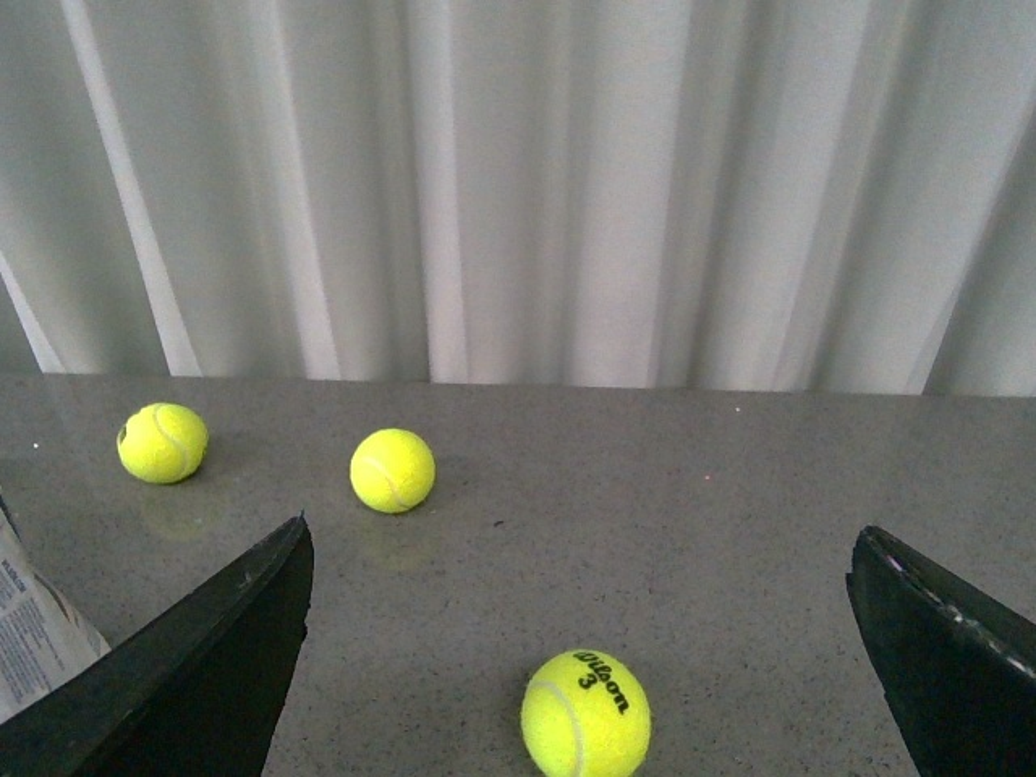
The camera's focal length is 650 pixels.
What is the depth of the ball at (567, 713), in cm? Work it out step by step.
True span ≈ 6.9 cm
Edge pixels: (520, 713), (651, 713)
Span in pixels = 651 - 520 = 131 px
Depth = focal length · true span / span in pixels = 650 · 6.9 / 131 = 34.2 cm
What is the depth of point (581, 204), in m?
0.631
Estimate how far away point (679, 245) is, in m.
0.650
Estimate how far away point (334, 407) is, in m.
0.667
